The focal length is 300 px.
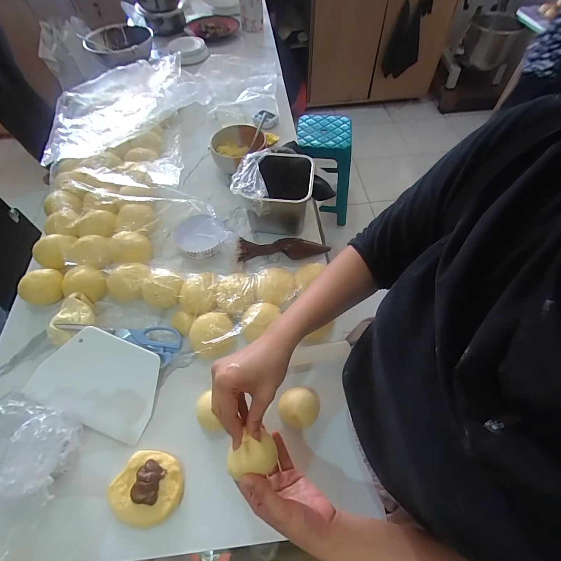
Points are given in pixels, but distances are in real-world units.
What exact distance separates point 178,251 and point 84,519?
43.1 centimetres

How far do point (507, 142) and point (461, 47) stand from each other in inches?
94.37

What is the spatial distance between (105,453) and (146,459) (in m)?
0.070

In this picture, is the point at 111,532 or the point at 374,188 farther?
the point at 374,188

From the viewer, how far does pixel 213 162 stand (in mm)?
743

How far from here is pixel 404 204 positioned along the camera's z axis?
1.059 ft

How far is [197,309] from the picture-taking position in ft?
1.711

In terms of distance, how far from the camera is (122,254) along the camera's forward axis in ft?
1.877

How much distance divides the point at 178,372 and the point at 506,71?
262.1cm

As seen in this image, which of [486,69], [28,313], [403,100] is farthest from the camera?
[403,100]

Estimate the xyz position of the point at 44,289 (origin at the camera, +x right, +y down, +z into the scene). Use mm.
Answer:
(-421, 16, 543)

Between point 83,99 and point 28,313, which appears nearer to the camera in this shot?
point 28,313

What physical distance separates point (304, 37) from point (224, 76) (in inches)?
51.09

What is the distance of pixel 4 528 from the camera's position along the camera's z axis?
0.936ft

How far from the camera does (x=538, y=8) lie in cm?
126.9

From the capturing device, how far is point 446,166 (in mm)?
268

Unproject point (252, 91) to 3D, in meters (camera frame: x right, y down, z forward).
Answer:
(-0.084, -0.564, 0.906)

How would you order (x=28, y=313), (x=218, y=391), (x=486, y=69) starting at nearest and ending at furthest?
(x=218, y=391) < (x=28, y=313) < (x=486, y=69)

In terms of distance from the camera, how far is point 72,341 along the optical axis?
1.590 feet

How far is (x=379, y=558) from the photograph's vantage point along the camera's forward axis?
0.300 meters

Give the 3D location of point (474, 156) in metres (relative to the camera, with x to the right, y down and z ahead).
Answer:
(0.151, -0.096, 0.236)

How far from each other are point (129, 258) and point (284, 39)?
213.2 centimetres

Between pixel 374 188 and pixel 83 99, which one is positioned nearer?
pixel 83 99
